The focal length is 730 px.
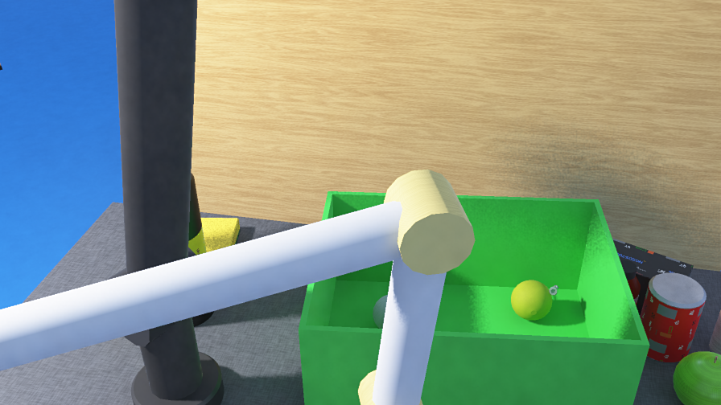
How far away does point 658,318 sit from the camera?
995 millimetres

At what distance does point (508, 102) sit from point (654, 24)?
0.991 feet

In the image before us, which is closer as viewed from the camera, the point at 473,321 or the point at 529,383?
the point at 529,383

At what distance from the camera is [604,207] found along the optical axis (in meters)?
1.552

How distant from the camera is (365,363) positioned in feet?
2.872

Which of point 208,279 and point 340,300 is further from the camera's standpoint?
point 340,300

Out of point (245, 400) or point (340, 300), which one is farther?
point (340, 300)

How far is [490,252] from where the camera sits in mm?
1133

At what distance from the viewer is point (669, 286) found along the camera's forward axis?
39.36 inches

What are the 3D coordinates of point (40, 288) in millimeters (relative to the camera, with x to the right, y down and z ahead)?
(-519, 139, 1186)

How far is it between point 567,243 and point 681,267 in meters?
0.169

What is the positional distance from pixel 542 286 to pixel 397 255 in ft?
1.841

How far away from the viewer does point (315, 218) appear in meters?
1.731

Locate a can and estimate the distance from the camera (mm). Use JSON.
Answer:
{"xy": [671, 315], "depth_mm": 980}

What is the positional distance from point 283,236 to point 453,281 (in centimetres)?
63.9

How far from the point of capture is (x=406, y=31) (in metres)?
1.431

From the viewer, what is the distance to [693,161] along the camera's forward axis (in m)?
1.453

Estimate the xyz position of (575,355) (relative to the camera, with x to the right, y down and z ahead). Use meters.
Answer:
(0.248, 0.177, 0.842)
